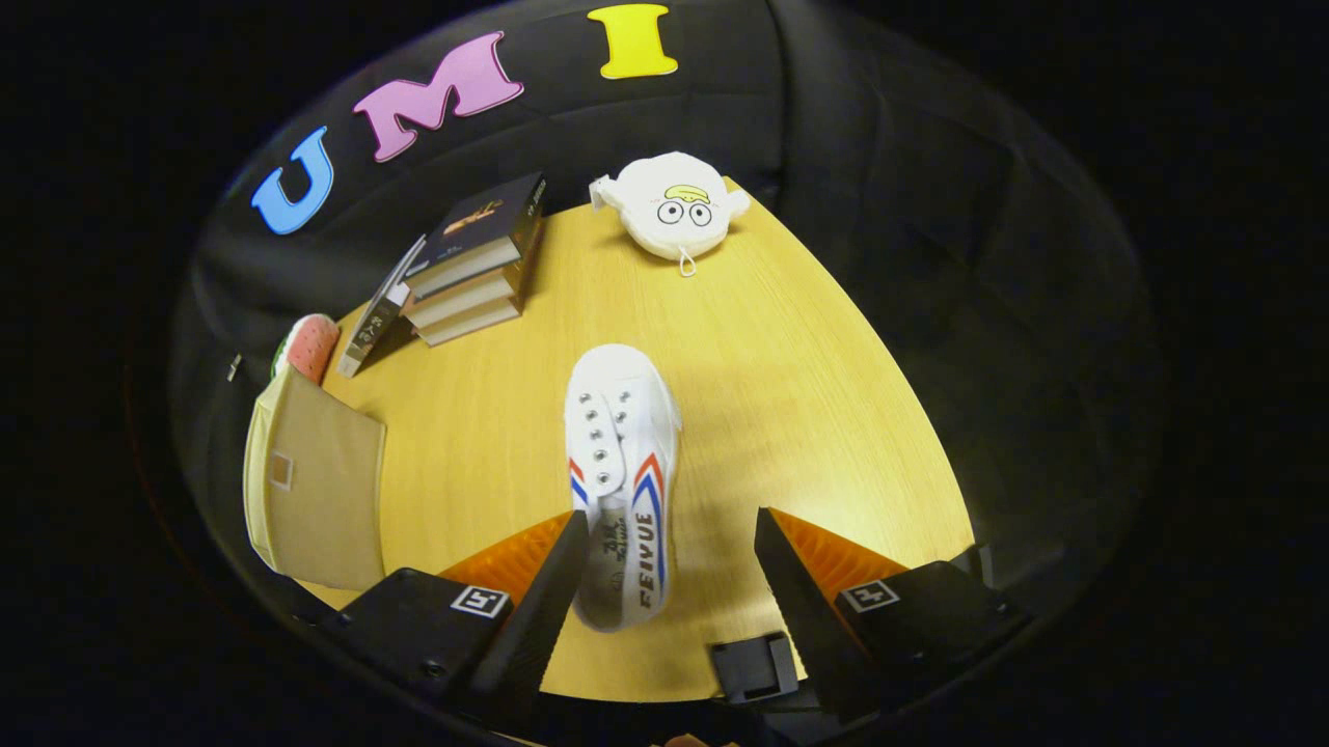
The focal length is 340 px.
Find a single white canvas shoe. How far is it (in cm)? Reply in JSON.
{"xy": [623, 467], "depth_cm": 21.5}
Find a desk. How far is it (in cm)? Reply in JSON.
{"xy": [789, 394], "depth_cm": 28.0}
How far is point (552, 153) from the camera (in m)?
0.538
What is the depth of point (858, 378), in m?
0.275
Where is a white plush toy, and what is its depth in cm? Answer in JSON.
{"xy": [673, 208], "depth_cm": 34.3}
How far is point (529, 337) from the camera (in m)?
0.382
